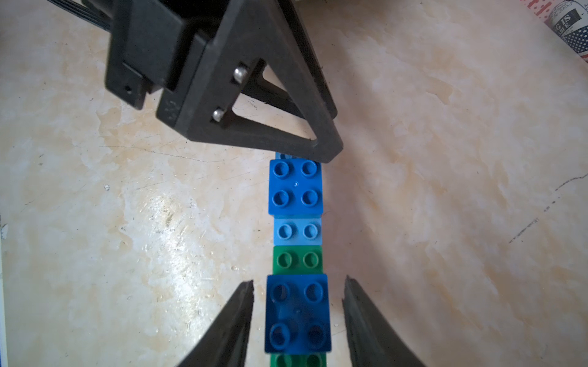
My fingers need to get to the green brick at pixel 295,259. Left or right, up or down, forward or back, by how much each, in mm? A rough figure will do. Digits only. Use signs: + is right and down and forward. -> -1, -3, +19
Measure how far the blue block at pixel 297,298 is from the gripper's fingertips. In mm, please. A rough figure will do. Digits only. -> 4
